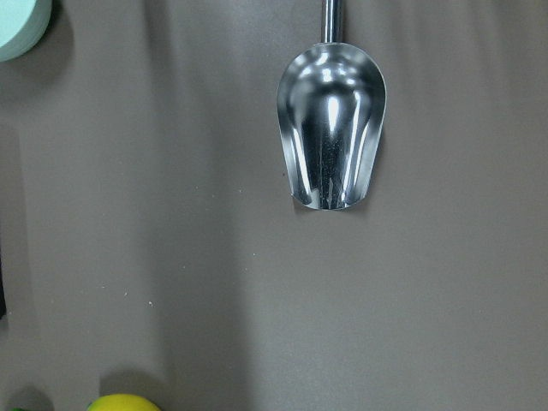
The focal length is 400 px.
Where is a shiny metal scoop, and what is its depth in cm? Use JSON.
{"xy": [332, 138], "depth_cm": 35.7}
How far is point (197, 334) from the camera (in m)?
0.389
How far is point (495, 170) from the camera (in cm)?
37.5
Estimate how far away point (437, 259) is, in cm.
37.6
